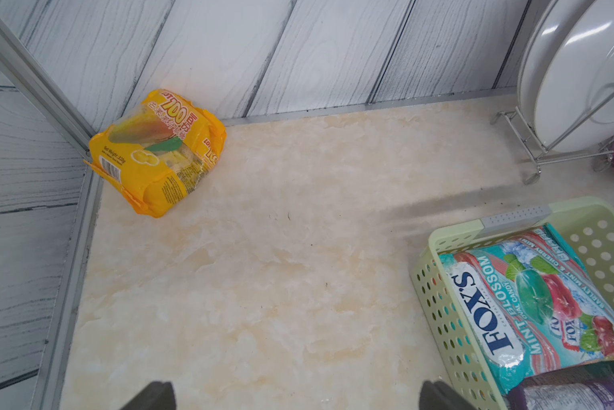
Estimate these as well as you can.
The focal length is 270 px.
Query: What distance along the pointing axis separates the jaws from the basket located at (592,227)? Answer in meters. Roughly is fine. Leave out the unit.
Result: 0.21
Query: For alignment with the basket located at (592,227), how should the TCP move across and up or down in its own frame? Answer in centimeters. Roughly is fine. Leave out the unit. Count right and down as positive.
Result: 35, 4
